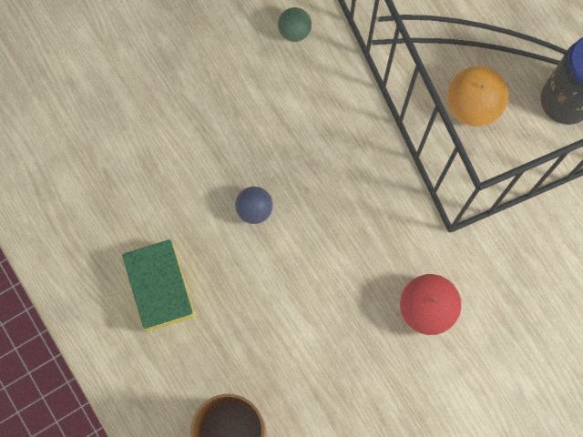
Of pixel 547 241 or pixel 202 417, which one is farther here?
pixel 547 241

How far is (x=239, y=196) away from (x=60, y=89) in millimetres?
254

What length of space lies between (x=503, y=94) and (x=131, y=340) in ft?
1.640

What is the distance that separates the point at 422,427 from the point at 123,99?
50.9 cm

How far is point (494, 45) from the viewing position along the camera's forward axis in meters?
1.359

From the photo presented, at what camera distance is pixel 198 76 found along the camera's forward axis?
1357mm

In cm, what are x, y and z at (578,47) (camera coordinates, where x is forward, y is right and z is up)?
(121.5, 30.2, 18.0)

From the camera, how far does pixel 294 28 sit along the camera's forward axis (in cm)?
133.1

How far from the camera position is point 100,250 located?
1.313 m

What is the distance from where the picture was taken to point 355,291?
1303 millimetres

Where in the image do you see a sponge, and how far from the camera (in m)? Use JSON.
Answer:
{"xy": [158, 285], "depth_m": 1.269}

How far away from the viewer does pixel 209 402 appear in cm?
117.5

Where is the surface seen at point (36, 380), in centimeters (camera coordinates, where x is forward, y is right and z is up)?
(220.9, -48.7, -30.9)

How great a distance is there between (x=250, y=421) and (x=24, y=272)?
307 mm

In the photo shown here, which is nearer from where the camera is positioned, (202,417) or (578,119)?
(202,417)

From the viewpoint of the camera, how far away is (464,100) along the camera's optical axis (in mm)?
1292

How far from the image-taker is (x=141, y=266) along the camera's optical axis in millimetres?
1274
